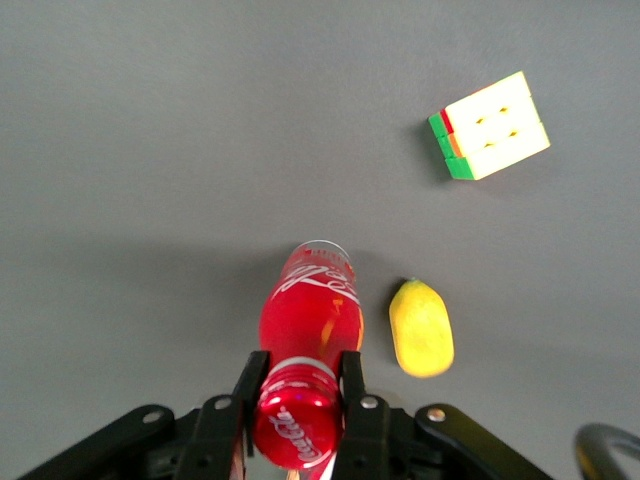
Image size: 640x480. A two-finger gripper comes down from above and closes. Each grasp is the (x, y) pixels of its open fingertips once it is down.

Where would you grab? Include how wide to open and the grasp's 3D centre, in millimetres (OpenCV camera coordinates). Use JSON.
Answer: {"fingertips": [[474, 186], [480, 77]], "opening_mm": 82, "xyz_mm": [119, -84, 298]}

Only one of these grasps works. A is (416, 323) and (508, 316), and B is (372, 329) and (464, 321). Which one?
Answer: B

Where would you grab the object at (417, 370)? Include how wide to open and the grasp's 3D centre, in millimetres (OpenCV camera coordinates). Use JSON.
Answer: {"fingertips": [[378, 329], [455, 317]], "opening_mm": 67, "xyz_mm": [80, 73, 336]}

